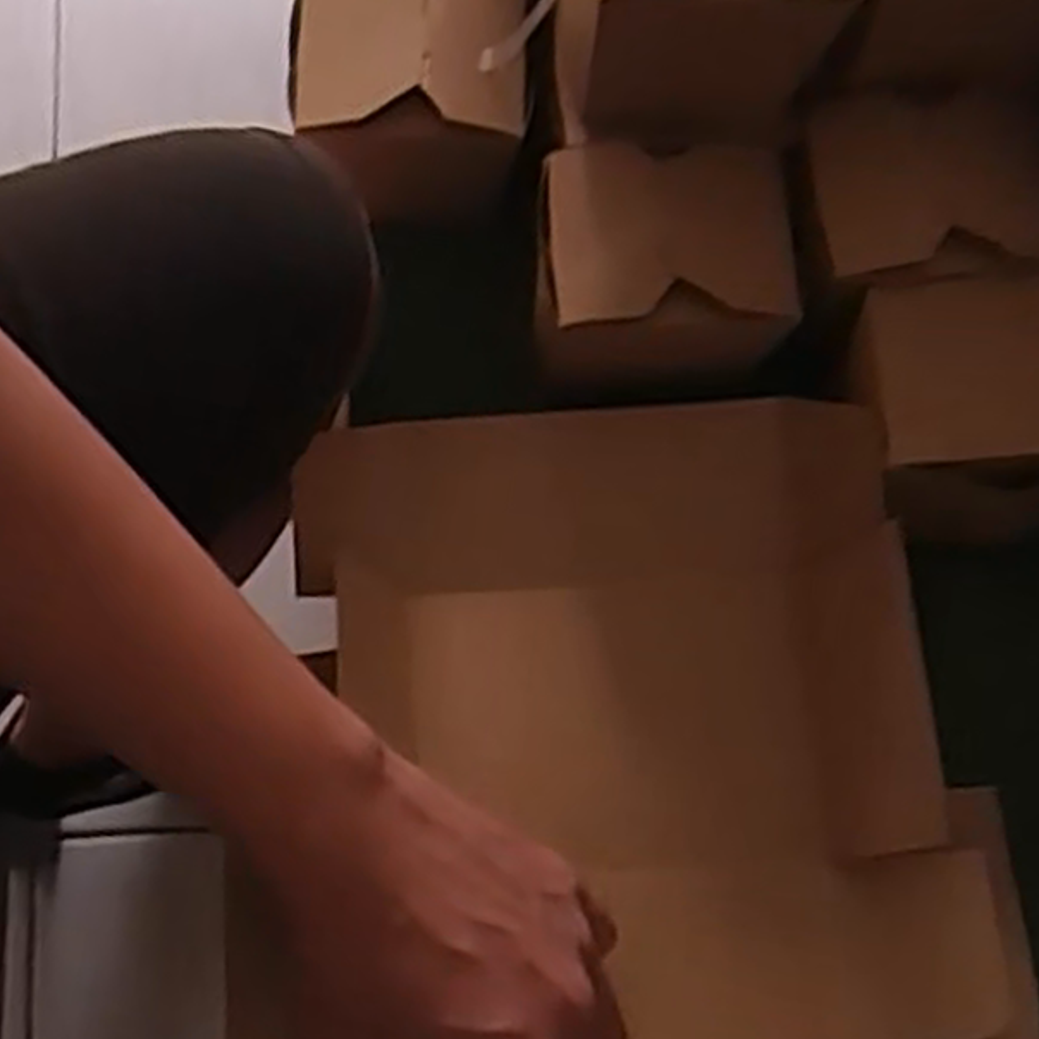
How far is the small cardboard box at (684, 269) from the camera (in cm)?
56.7
